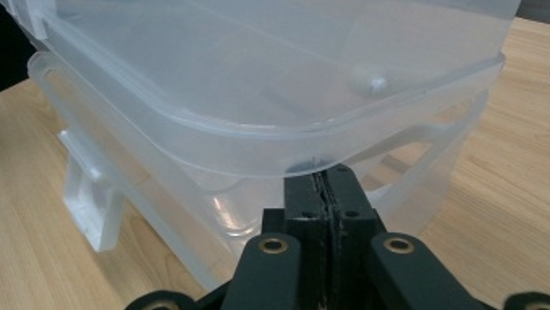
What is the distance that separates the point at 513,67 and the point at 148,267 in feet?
1.289

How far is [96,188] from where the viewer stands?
0.734ft

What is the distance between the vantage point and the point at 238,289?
0.060m

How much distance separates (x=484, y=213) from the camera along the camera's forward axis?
24.6cm

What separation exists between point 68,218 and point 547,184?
1.277 feet

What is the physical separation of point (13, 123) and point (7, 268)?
0.221 meters

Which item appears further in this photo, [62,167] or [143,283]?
[62,167]

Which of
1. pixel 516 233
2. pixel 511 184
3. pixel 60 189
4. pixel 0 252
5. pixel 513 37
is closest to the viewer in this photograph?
pixel 516 233

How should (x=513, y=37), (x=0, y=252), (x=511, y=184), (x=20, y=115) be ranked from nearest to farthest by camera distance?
(x=511, y=184) → (x=0, y=252) → (x=513, y=37) → (x=20, y=115)

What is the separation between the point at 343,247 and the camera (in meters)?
0.079

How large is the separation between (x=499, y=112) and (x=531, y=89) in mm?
47

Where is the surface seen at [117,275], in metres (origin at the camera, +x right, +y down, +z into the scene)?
(-0.118, 0.090, 0.263)

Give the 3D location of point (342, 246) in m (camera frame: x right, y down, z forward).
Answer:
(0.015, 0.021, 0.078)

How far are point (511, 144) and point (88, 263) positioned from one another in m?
0.355

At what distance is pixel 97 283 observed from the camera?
261mm

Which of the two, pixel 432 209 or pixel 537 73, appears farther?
pixel 537 73

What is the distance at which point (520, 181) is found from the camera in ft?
0.851

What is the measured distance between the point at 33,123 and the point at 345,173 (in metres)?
0.445

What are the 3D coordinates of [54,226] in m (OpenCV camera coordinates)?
(-0.191, 0.063, 0.307)

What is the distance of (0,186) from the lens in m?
0.355

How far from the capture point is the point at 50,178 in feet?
1.151

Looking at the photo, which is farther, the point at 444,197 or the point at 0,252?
the point at 0,252

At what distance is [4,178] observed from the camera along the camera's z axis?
0.362m
